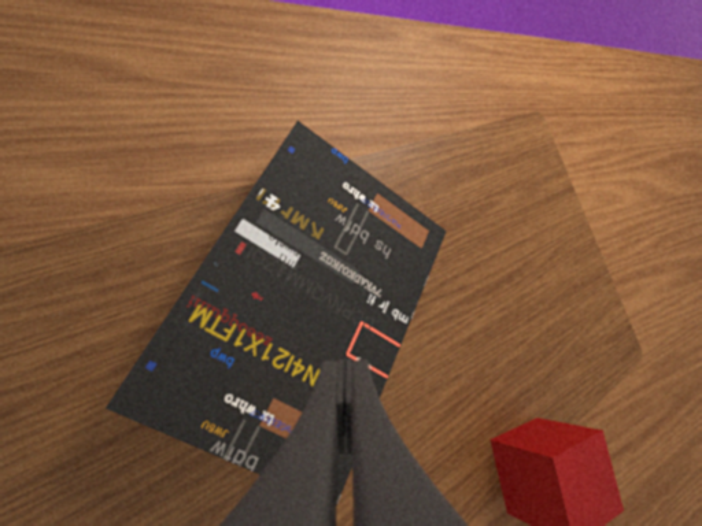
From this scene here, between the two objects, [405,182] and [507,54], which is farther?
[507,54]

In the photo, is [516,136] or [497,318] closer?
[497,318]

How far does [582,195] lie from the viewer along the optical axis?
0.386 meters

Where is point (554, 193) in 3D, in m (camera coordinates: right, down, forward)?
(0.190, -0.065, 0.365)

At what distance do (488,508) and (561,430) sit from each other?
7.4 centimetres

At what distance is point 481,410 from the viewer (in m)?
0.283

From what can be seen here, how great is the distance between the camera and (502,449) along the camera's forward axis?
272 millimetres

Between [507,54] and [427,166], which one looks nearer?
[427,166]

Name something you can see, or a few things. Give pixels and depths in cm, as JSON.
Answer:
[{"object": "book", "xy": [284, 306], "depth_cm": 20.4}, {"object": "cube", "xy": [557, 474], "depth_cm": 23.5}]

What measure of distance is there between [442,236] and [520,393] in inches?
5.70

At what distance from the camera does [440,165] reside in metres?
0.310

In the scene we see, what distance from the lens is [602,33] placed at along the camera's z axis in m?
2.022

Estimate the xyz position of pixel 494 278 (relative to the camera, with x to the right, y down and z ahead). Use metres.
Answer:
(0.114, 0.013, 0.312)

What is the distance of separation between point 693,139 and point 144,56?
2.097 feet

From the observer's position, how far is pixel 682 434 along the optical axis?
384 mm

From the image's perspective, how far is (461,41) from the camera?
35.1 centimetres

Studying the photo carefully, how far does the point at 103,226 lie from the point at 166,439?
0.113m

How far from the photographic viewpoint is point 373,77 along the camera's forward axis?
0.300 metres
